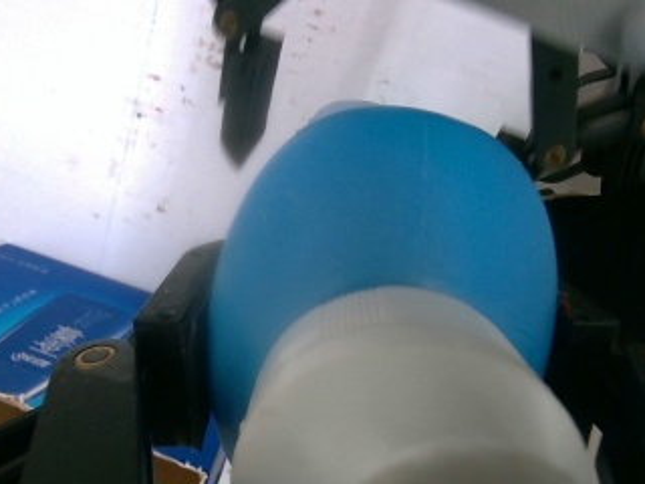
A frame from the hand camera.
which farther the white cap at (404, 402) vs the point at (539, 295) - The point at (539, 295).
the point at (182, 178) distance to camera - 35.4 cm.
line length the white cap at (404, 402) to the point at (341, 51) - 31.7 cm.
more distant of the point at (341, 51) / the point at (29, 245) - The point at (29, 245).
straight-line distance the point at (190, 297) to the point at (29, 245) - 37.7 cm.
